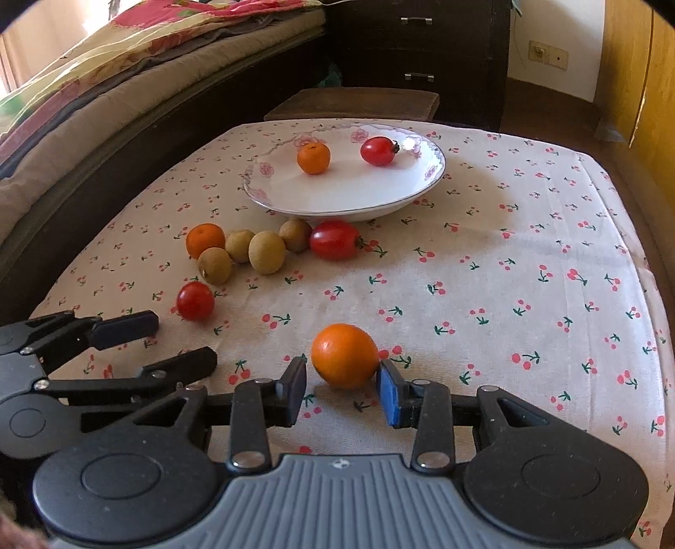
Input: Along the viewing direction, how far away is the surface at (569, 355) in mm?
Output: 156
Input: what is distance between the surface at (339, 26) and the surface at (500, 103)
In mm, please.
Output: 564
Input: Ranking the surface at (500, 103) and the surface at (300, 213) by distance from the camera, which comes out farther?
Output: surface at (500, 103)
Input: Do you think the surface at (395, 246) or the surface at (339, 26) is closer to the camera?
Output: surface at (395, 246)
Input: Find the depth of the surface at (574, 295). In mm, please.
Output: 181
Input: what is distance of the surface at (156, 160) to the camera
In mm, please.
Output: 390
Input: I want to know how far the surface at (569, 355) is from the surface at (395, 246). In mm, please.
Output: 147
